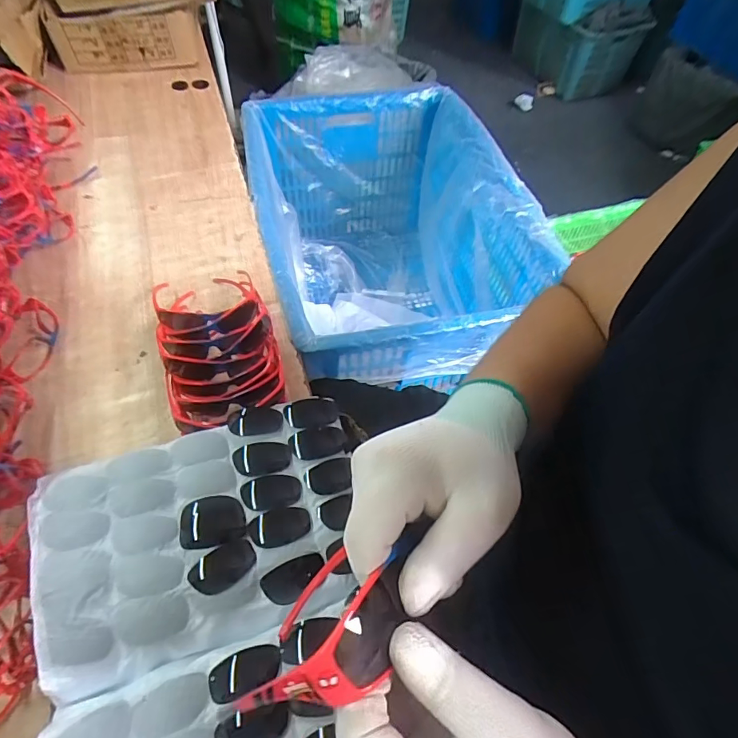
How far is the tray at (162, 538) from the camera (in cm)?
43.7
